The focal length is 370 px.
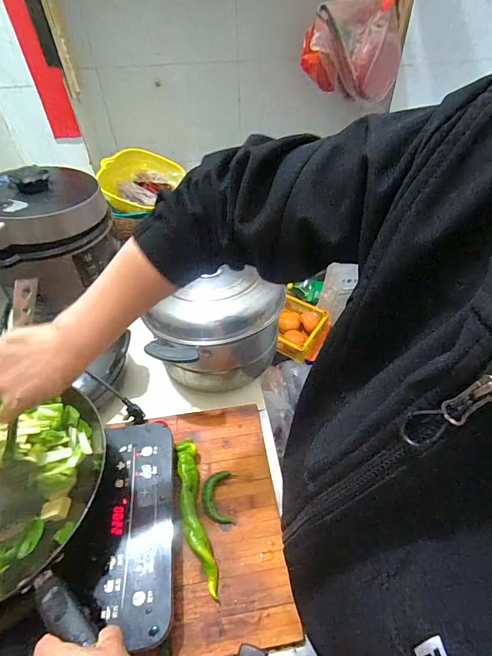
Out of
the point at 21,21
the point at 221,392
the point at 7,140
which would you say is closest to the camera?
the point at 221,392

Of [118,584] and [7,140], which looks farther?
[7,140]

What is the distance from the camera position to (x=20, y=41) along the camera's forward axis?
103.2 centimetres

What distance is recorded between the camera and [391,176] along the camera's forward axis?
0.220 m

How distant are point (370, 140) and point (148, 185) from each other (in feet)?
3.570

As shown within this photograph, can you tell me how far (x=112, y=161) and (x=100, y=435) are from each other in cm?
94.0

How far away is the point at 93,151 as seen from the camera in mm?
1380

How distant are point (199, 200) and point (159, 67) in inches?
49.12

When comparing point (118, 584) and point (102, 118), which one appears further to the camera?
point (102, 118)

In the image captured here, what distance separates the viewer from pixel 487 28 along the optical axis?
1081 mm

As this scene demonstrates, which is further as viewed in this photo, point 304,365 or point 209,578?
point 304,365

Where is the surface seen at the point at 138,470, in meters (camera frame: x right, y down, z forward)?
(-0.165, 0.222, 0.559)

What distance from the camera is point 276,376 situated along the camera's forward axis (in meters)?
1.459

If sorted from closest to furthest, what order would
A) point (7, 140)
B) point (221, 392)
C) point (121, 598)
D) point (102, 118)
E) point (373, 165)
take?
1. point (373, 165)
2. point (121, 598)
3. point (221, 392)
4. point (7, 140)
5. point (102, 118)

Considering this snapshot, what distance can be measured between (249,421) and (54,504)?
0.332m

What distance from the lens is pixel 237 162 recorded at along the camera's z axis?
317 millimetres

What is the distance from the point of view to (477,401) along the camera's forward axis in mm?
146

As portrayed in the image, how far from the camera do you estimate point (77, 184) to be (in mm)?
833

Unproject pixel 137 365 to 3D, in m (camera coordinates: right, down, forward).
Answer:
(-0.244, 0.088, 0.832)

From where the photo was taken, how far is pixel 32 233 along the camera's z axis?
2.443 feet

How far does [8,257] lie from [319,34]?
993 millimetres

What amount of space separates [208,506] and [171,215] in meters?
0.435

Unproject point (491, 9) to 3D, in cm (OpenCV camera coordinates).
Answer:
(67.3, -86.7, 105.1)
